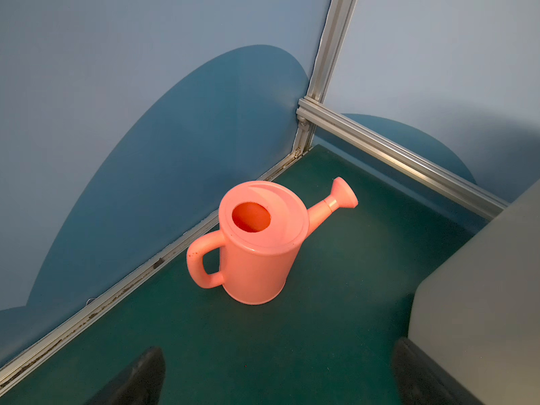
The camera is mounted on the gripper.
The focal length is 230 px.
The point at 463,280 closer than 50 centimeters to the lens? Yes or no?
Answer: Yes.
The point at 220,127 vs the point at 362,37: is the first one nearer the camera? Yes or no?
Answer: Yes.
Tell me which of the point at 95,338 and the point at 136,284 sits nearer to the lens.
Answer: The point at 95,338.
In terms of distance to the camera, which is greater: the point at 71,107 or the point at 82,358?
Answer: The point at 82,358.
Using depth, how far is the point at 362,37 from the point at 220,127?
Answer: Approx. 30.3 centimeters.
